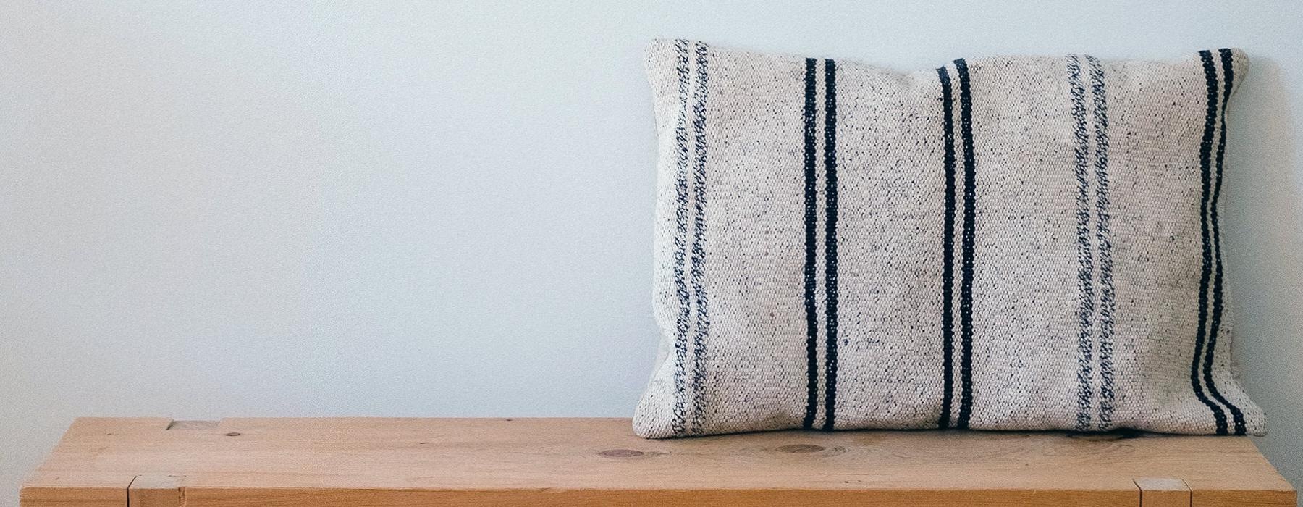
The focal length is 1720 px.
Question: Estimate how far from the lens the pillow located at 941,244 is. Use feet. Answer in a sentence.
Answer: From where the picture was taken, the pillow located at 941,244 is about 5.1 feet away.

Question: What is the true length of the pillow located at 941,244, not its size in pixels (feet)? Answer in a sentence.
Answer: In real life, the pillow located at 941,244 is about 1.6 feet long.

